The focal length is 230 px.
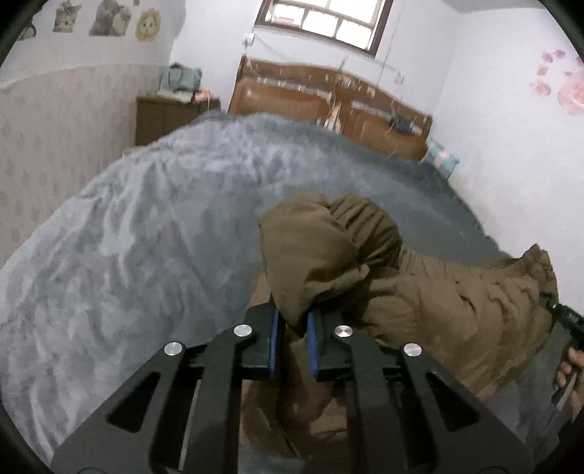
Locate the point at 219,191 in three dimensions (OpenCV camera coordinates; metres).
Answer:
(-0.187, -0.131, 0.564)

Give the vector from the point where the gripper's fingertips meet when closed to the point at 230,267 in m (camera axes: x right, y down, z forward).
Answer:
(-0.103, 0.009, 0.250)

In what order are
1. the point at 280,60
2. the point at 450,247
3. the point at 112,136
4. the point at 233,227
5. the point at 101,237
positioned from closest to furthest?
the point at 101,237 → the point at 233,227 → the point at 450,247 → the point at 112,136 → the point at 280,60

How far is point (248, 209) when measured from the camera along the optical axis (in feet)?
1.792

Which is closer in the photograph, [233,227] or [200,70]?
[233,227]

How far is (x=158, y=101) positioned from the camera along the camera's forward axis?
4.393ft

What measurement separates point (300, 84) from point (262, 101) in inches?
14.78

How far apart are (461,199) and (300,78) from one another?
5.430ft

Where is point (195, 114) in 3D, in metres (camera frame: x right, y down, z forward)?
(-0.772, -1.041, 1.515)

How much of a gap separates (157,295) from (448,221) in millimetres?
1196

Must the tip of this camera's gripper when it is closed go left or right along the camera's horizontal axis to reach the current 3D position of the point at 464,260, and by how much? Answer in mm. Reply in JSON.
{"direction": "right", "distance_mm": 672}

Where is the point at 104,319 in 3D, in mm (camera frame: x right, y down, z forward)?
(-253, 105, 215)

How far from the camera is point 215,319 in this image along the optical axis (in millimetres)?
293

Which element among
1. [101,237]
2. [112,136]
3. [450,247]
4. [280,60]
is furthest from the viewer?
[280,60]

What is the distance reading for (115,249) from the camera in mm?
312

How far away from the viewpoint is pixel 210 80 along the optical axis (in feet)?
5.582

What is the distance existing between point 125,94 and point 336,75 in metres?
1.735

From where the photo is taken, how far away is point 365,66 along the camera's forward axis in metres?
1.468

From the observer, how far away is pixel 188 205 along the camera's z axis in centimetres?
47.5

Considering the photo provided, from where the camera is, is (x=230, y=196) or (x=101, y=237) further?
(x=230, y=196)

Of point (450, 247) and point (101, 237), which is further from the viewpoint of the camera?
point (450, 247)

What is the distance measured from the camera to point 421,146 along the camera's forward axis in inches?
63.11

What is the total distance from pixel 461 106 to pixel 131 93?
9.007ft

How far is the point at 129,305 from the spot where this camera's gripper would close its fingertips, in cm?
26.3

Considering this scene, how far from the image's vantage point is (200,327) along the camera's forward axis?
27.4cm

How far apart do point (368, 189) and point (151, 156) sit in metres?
0.871

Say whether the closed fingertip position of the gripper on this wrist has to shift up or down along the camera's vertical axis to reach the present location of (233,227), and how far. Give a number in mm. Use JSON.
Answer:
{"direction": "up", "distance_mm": 65}
